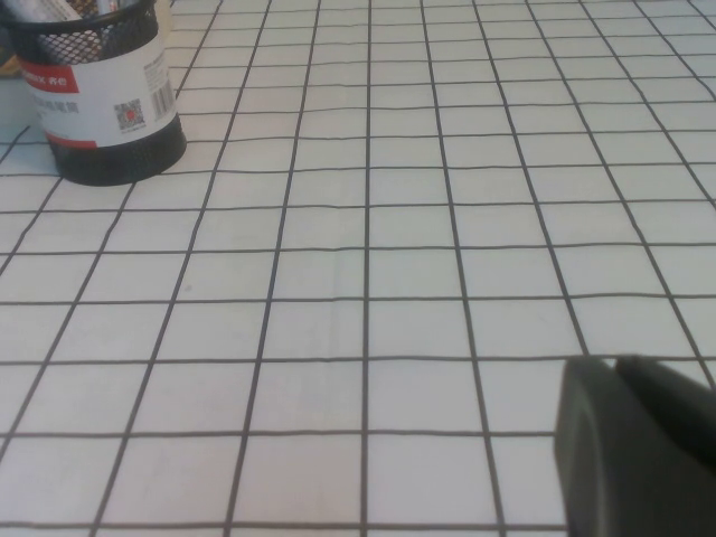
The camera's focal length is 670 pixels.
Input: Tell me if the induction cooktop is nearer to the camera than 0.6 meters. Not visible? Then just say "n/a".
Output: n/a
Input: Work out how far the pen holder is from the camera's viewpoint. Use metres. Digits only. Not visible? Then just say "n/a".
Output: 0.393
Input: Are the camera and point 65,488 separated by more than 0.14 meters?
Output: yes
